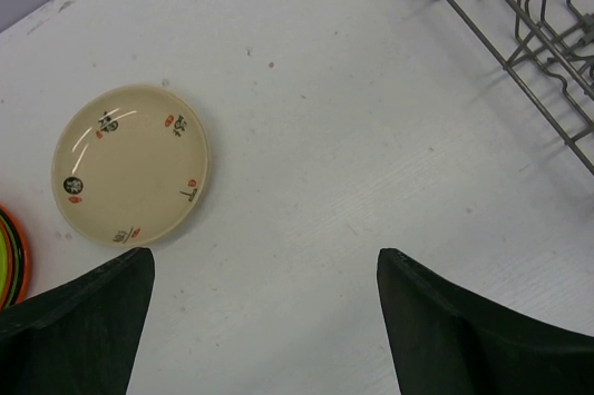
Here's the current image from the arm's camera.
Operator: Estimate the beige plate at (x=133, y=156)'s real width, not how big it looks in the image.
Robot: Around 15.3 cm
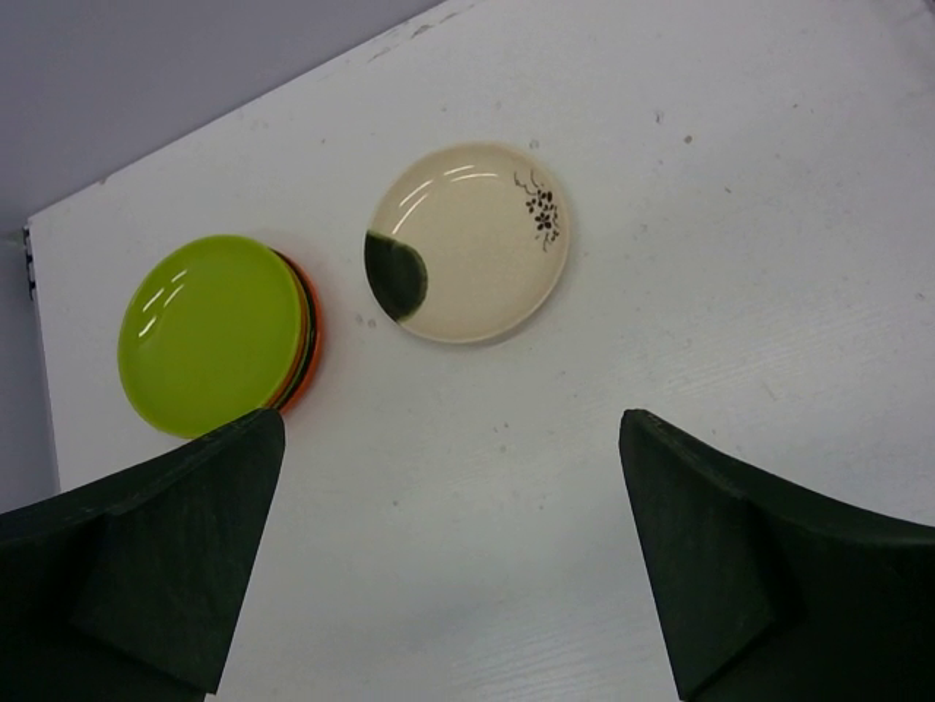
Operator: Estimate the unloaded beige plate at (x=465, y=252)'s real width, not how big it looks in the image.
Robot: Around 15.0 cm
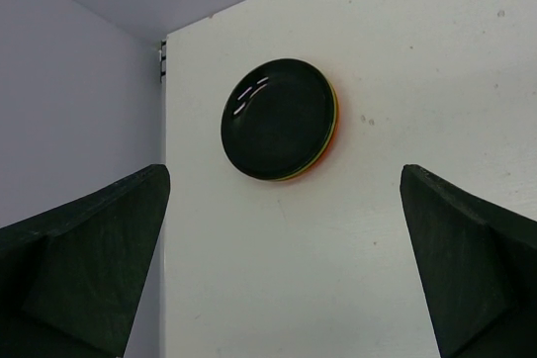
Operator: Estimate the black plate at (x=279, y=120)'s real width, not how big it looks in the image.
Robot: Around 15.2 cm
